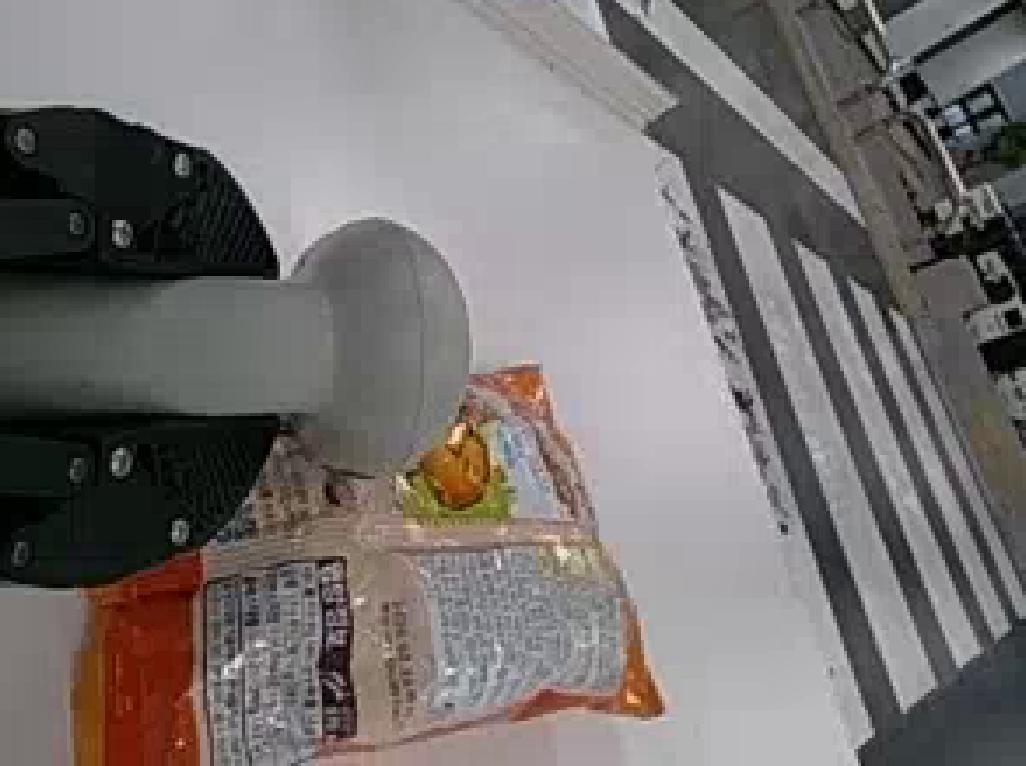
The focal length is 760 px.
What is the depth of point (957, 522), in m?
4.49
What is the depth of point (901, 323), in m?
5.72
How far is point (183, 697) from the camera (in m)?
0.21
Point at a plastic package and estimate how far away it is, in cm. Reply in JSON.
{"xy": [400, 610], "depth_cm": 23.2}
